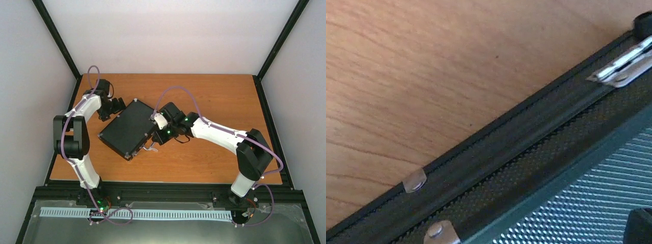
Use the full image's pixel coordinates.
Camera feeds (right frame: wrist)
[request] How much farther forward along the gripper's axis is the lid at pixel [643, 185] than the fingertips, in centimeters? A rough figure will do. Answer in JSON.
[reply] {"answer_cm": 3}
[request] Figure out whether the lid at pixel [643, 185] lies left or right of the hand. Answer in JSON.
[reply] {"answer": "right"}
